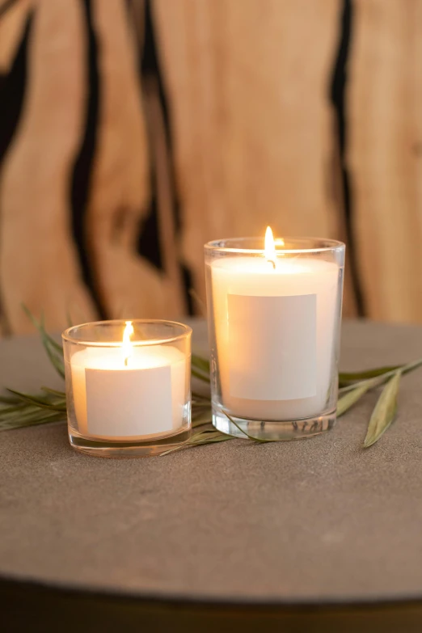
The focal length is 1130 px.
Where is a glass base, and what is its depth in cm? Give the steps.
Location: (274, 426)
Edge pixels: (213, 423), (332, 426)
Apparent span = sqrt((332 - 213)**2 + (426 - 423)**2) = 119 px
Physical span ~ 6.3 cm
Distance from the camera = focal length * physical span / apparent span = 1130 * 6.3 / 119 = 59.8 cm
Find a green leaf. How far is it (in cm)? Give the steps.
Location: (383, 411)
Edge pixels: (366, 448), (400, 369)
Apparent span = sqrt((400 - 366)**2 + (448 - 369)**2) = 86 px
Physical span ~ 4.7 cm
Distance from the camera = focal length * physical span / apparent span = 1130 * 4.7 / 86 = 61.8 cm
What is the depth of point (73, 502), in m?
0.524
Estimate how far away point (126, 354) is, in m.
0.588
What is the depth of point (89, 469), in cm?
56.2
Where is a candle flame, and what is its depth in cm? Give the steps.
Location: (127, 342)
Edge pixels: (126, 365), (128, 321)
Apparent span = sqrt((128 - 126)**2 + (365 - 321)**2) = 44 px
Physical span ~ 2.3 cm
Distance from the camera = focal length * physical span / apparent span = 1130 * 2.3 / 44 = 59.1 cm
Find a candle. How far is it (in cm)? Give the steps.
Location: (273, 331)
Edge pixels: (270, 229), (275, 419)
Apparent span = sqrt((275 - 270)**2 + (419 - 229)**2) = 190 px
Physical span ~ 9.9 cm
Distance from the camera = focal length * physical span / apparent span = 1130 * 9.9 / 190 = 58.9 cm
